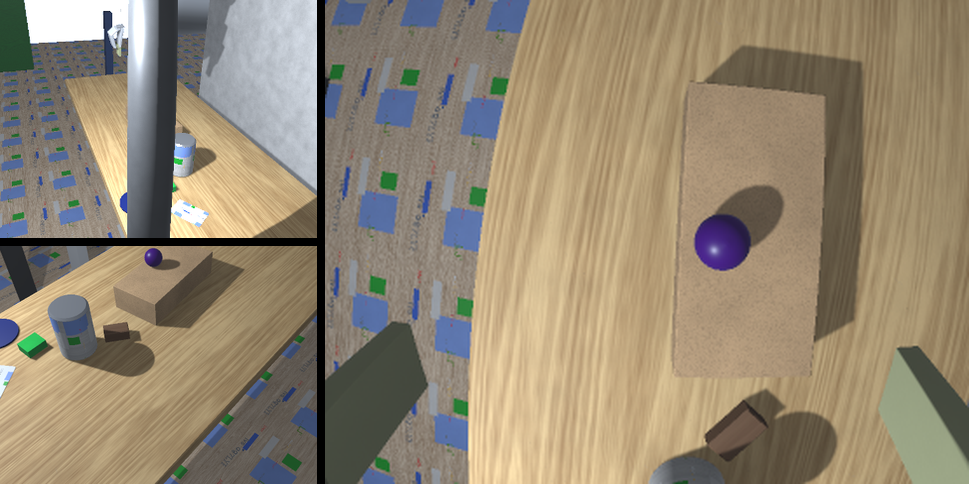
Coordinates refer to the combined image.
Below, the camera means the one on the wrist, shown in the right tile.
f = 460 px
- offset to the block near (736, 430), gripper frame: 4.4 cm right, 23.6 cm down, 22.2 cm forward.
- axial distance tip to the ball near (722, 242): 20.4 cm.
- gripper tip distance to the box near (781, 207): 26.7 cm.
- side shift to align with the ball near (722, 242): 2.7 cm right.
